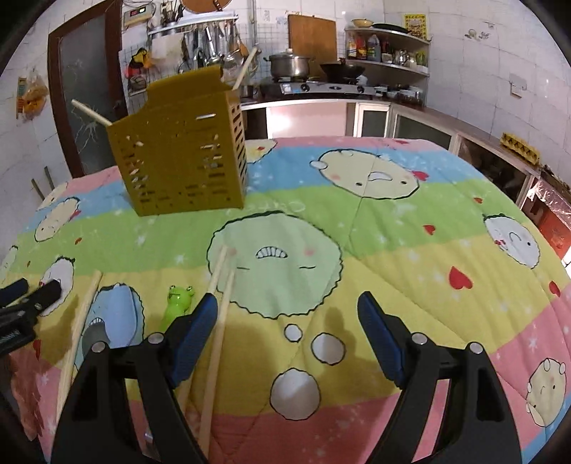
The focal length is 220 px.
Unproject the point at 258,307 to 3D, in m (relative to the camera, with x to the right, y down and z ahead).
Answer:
(-0.020, 0.052, 0.148)

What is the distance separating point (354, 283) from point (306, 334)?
5.4 centimetres

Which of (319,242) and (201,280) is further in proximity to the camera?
(319,242)

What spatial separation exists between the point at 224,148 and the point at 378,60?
1939 millimetres

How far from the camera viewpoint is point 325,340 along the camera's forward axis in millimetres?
128

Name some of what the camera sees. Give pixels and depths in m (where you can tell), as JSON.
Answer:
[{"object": "pot", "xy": [288, 65], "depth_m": 1.003}, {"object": "dark door", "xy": [82, 104]}, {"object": "quilt", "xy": [393, 250], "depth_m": 0.178}, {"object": "green frog-topped utensil", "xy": [176, 303], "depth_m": 0.140}]

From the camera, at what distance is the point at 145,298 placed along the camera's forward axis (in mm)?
151

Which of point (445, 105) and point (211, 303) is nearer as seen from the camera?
point (211, 303)

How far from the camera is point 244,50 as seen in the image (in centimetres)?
107.1

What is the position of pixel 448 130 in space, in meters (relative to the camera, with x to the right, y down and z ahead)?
(0.939, -0.603, 0.906)

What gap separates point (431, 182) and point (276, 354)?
0.30 meters

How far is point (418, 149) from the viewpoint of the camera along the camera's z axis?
0.36 m

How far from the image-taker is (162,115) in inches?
6.66

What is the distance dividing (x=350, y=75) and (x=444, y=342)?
1569mm

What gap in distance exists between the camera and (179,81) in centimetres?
20.3

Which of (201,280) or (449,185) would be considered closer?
(201,280)

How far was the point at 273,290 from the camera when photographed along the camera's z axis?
15.8cm

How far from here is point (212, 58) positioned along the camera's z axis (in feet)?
3.29
